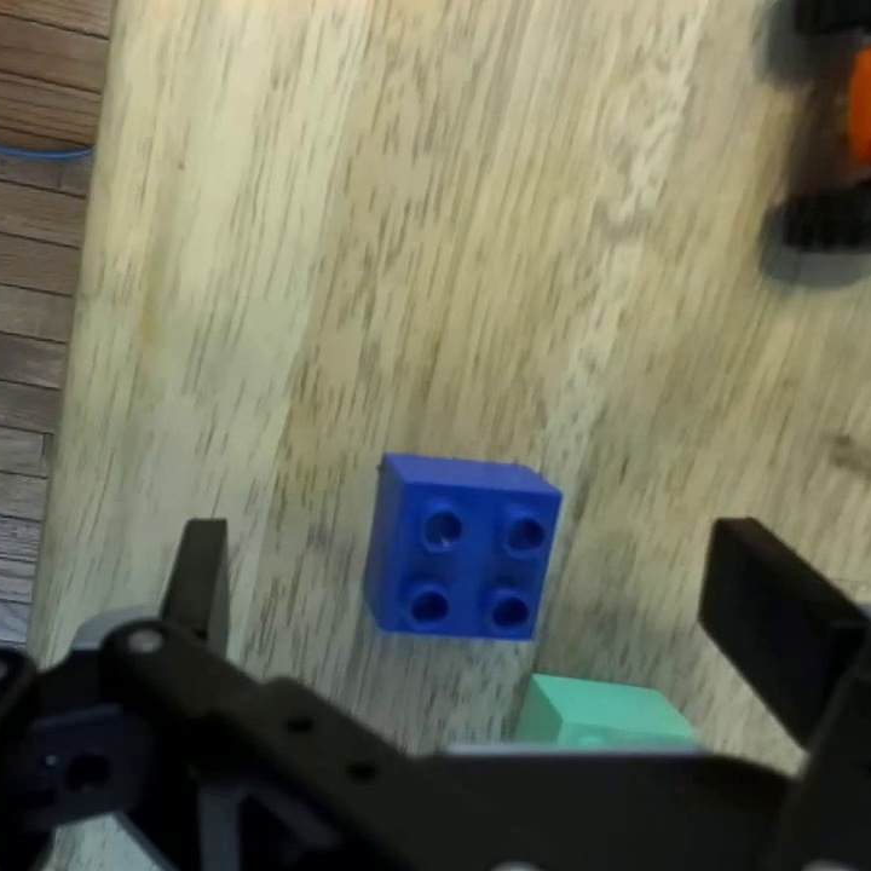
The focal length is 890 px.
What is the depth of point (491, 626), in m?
0.173
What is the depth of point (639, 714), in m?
0.190
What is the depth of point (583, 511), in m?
0.193
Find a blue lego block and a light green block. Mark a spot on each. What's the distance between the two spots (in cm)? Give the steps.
Blue lego block: at (467, 512), depth ≈ 17.0 cm
Light green block: at (584, 715), depth ≈ 18.6 cm
Gap across the image ≈ 5.2 cm
Depth gap = 18.6 − 17.0 = 1.6 cm
Total distance = √(gap across the image² + depth gap²) = √(5.2² + 1.6²) = 5.4 cm
